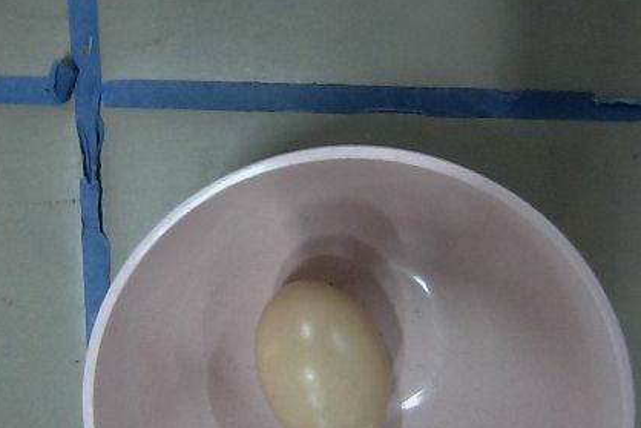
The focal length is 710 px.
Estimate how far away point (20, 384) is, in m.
0.265
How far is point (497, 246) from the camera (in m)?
0.218
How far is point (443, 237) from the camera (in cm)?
23.7
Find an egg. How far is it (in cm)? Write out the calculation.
Location: (322, 359)
Opposite edges: (266, 394), (379, 337)
Apparent size = √((379 - 266)² + (394 - 337)²) = 127 px
Real size ≈ 4.1 cm
Depth = focal length · real size / apparent size = 710 · 4.1 / 127 = 22.9 cm
